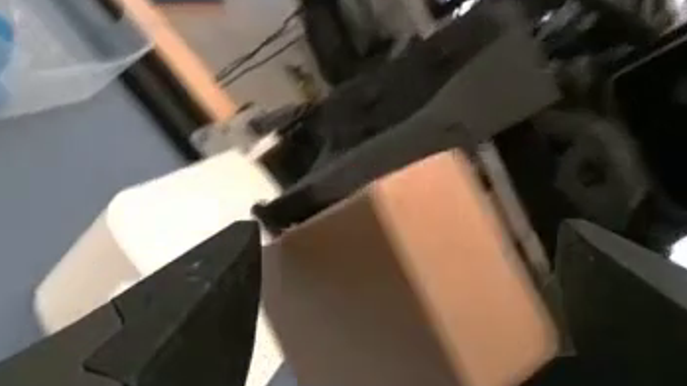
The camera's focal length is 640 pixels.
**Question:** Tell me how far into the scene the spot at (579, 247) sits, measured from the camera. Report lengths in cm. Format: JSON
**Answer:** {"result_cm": 9.9}

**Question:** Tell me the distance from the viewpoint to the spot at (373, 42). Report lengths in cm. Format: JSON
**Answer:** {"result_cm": 20.2}

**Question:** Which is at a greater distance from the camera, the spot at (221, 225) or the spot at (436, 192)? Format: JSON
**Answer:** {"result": "spot at (221, 225)"}

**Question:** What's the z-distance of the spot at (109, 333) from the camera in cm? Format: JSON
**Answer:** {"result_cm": 6.9}

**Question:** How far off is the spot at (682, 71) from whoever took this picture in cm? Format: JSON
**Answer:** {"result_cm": 15.9}

